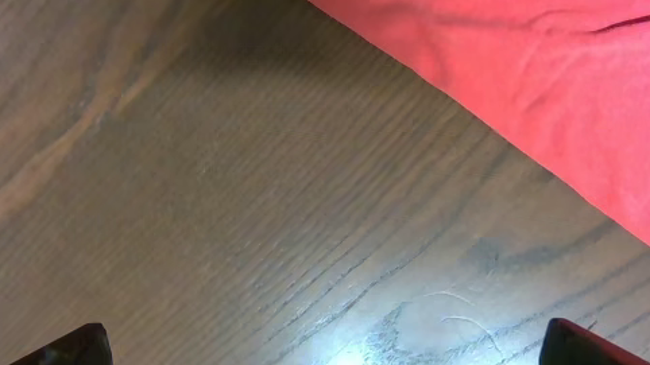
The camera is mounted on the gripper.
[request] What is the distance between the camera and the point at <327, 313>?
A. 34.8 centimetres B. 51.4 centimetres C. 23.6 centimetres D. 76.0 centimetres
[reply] C
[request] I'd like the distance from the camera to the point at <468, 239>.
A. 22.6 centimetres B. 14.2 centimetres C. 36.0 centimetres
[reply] A
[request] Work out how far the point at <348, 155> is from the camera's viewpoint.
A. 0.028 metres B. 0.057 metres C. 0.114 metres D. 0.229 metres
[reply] D
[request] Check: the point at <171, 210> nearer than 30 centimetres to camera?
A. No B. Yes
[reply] B
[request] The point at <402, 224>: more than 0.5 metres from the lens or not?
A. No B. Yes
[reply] A
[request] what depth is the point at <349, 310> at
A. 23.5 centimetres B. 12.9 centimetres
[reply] A
